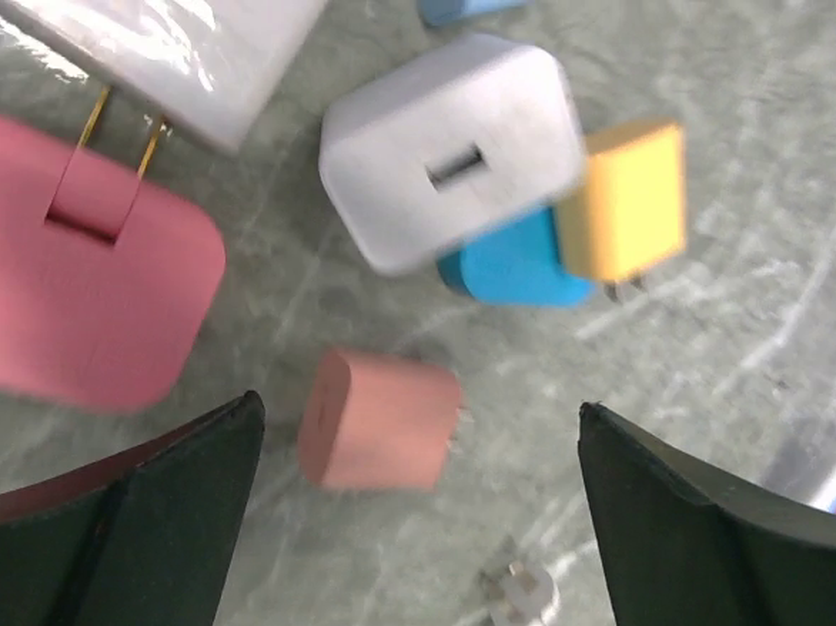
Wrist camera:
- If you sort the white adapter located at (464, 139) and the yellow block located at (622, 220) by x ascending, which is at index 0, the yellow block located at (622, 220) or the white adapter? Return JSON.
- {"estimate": "the white adapter"}
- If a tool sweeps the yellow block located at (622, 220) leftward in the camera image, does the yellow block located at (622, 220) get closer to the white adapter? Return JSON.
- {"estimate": "yes"}
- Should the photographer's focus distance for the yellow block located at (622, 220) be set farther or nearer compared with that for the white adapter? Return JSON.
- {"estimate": "farther"}
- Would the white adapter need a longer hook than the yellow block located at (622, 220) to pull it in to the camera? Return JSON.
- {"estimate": "no"}
